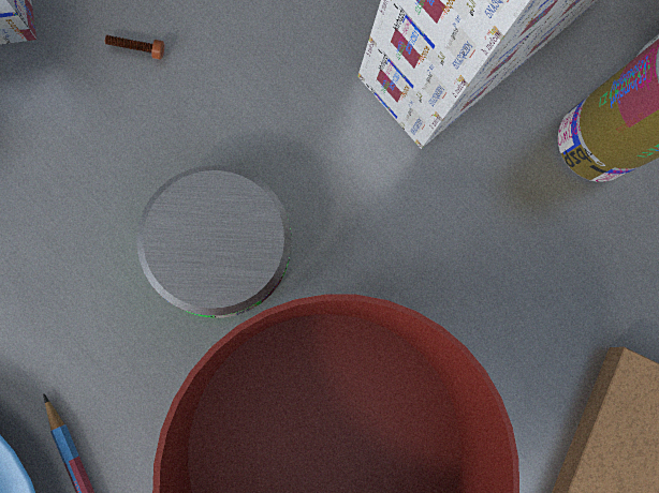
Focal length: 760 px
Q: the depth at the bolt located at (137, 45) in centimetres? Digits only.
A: 45.9
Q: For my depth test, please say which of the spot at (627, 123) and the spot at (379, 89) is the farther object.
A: spot at (379, 89)
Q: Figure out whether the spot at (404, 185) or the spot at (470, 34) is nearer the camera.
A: spot at (470, 34)
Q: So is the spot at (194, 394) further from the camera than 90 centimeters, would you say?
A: no
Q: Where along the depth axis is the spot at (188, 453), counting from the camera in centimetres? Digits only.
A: 43.3
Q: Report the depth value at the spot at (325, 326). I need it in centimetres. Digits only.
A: 44.8
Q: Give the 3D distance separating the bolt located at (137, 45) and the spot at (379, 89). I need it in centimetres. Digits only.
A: 14.8
